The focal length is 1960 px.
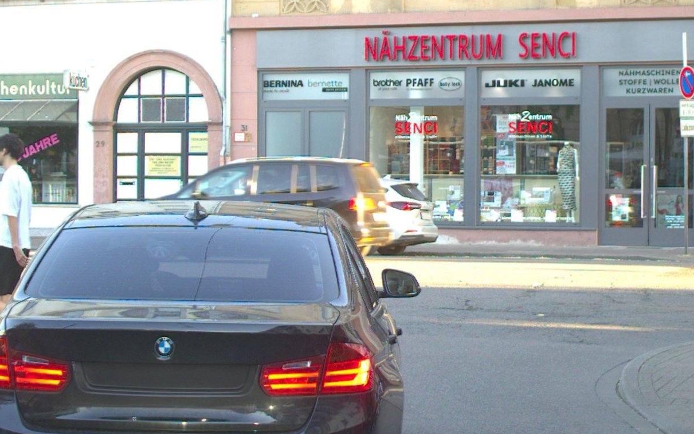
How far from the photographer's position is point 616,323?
780 inches

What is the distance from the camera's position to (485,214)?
3932 cm

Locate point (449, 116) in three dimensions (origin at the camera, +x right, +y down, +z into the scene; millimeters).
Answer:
(2073, -2024, 39616)

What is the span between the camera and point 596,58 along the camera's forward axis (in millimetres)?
38323

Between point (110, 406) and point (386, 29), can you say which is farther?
point (386, 29)

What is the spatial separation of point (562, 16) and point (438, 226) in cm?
572

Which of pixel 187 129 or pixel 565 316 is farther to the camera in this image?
pixel 187 129

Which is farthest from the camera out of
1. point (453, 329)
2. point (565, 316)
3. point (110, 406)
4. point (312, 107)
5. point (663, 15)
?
point (312, 107)

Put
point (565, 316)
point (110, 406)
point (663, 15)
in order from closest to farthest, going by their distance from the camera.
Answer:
point (110, 406) → point (565, 316) → point (663, 15)

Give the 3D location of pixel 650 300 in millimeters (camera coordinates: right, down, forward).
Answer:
(3490, 949, 22549)

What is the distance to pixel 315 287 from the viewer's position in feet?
25.5

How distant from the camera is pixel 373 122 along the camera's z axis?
132ft

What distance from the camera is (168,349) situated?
7031 millimetres

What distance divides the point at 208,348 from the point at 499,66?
3247 cm

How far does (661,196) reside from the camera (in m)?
38.0

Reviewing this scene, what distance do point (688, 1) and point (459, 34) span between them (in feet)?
15.2

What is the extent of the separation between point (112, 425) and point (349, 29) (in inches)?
1321

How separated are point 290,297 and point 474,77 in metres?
32.2

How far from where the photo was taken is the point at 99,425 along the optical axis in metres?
7.15

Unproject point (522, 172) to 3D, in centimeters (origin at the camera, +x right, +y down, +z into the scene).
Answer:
(359, -91, 4001)

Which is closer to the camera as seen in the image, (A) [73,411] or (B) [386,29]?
(A) [73,411]

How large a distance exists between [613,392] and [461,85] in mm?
25716

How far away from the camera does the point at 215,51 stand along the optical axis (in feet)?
136
